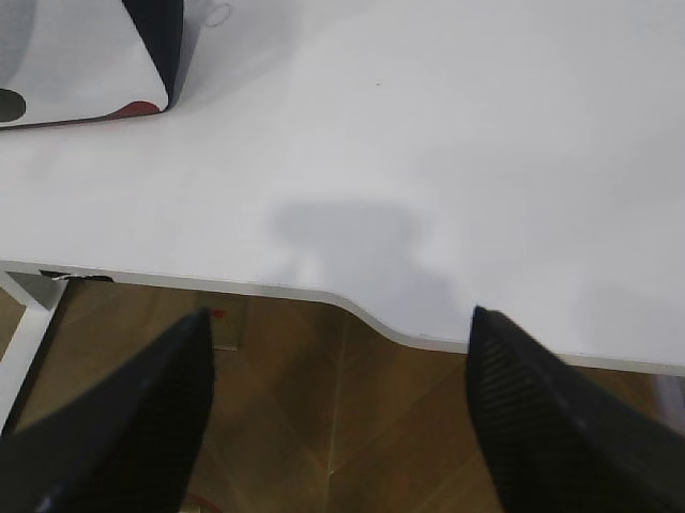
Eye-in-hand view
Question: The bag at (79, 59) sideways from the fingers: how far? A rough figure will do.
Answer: 17cm left or so.

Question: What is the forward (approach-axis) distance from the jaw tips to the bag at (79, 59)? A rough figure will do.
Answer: The bag at (79, 59) is 29cm ahead.

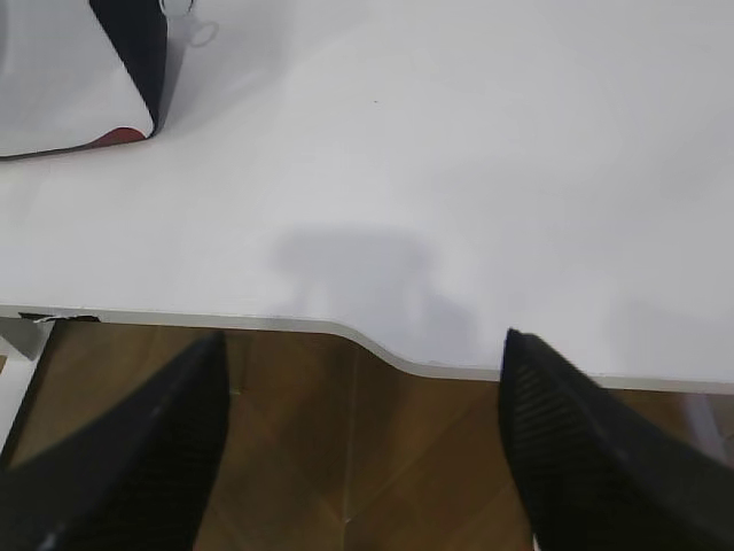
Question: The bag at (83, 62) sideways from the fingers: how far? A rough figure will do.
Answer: 18cm left or so.

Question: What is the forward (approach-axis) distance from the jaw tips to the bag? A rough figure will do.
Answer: The bag is 29cm ahead.

